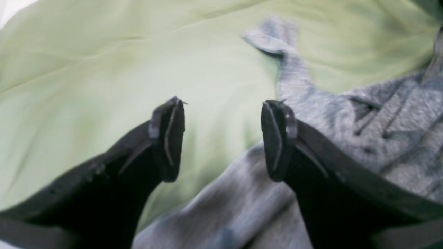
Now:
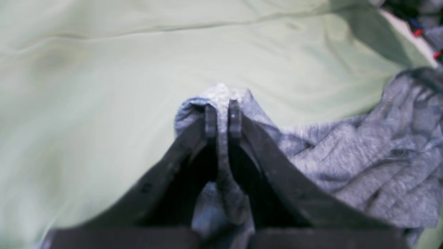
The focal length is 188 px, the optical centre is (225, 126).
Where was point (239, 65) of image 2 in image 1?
[285, 39]
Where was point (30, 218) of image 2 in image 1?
hidden
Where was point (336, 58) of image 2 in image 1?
[384, 14]
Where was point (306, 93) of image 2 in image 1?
[356, 55]
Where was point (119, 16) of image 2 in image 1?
[166, 12]
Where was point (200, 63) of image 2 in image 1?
[248, 43]
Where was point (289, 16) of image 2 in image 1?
out of view
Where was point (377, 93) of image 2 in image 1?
[433, 44]
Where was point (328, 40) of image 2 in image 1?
out of view
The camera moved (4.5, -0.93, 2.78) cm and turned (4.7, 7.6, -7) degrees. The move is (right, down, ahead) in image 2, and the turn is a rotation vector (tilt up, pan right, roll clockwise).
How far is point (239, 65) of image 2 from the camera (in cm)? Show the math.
Match in image 1: (285, 39)
Lens distortion: small
Corrected for the turn = (285, 39) rotated by (-4.7, -7.6, 7) degrees = (266, 66)
Shift in x = 266 - 239 = 27 px
Pixels from centre = 266 - 225 = 41 px
Depth = (focal length * move right - pixels from centre * move ahead) / shift = (188 * 4.5 - 41 * 2.78) / 27 = (846 - 113.98) / 27 = 732.02 / 27 = 27.1 cm
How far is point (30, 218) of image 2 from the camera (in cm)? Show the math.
Match in image 1: hidden, so can't triangulate
Estimated depth ≈ 14.8 cm
